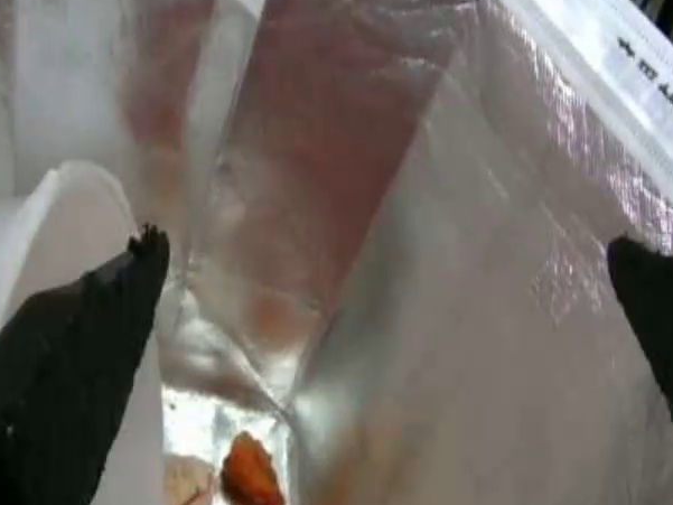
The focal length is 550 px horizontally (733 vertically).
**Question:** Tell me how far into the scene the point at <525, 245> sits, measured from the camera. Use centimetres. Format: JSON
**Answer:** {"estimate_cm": 25.5}

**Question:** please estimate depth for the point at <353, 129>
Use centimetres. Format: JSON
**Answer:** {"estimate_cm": 28.3}

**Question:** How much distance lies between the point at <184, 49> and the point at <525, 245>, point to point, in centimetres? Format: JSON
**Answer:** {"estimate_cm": 17.1}

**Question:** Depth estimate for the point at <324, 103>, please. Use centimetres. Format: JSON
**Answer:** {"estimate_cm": 27.0}

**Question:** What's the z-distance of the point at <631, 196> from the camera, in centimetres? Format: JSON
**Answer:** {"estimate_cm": 22.3}

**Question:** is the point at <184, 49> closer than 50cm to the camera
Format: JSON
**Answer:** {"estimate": true}

